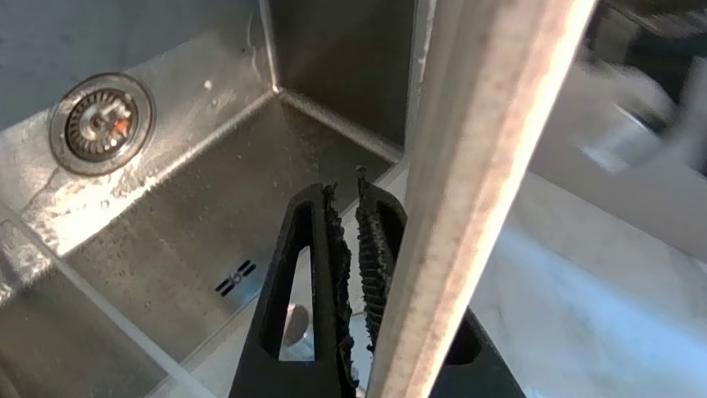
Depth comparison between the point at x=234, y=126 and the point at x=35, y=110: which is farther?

point at x=234, y=126

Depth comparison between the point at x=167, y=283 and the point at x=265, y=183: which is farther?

point at x=265, y=183

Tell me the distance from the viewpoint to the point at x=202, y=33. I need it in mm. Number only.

571

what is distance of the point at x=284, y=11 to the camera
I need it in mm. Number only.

611

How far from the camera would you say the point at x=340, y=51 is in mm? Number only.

605

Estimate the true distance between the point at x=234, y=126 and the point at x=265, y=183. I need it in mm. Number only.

101

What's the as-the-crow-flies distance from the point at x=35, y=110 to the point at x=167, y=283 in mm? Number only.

215

